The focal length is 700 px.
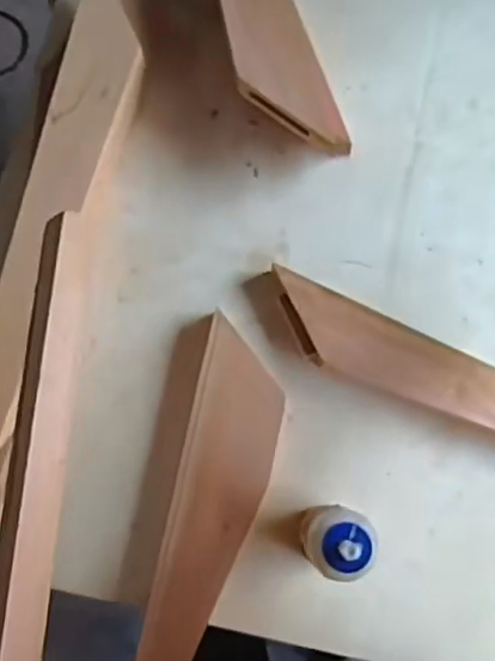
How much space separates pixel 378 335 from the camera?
2.459 feet

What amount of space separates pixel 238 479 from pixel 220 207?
0.310 metres

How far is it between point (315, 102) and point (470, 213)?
0.223m

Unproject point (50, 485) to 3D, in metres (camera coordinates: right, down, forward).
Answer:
(-0.153, 0.123, 0.555)

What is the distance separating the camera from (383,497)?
0.744 metres

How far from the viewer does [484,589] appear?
722mm

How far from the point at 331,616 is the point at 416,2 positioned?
716mm

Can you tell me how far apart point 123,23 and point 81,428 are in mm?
445

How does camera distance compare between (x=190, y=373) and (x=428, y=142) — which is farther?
(x=428, y=142)

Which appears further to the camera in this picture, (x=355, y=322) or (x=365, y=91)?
(x=365, y=91)

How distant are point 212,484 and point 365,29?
56.4cm

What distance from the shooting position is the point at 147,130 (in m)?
0.836

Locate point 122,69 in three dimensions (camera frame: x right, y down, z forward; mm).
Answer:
(-134, -282, 792)

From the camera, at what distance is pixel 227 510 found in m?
0.712

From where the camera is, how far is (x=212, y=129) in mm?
840

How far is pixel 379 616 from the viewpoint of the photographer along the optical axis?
71.5cm

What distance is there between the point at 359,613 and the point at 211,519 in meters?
0.186

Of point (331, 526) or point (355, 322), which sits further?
point (355, 322)

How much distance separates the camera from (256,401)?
2.418ft

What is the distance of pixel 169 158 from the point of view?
0.827m

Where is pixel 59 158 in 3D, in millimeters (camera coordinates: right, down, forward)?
(-201, -184, 781)

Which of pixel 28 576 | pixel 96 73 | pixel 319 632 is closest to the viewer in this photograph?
pixel 28 576

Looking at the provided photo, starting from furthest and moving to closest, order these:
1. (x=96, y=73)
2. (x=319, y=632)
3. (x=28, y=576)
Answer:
(x=96, y=73)
(x=319, y=632)
(x=28, y=576)
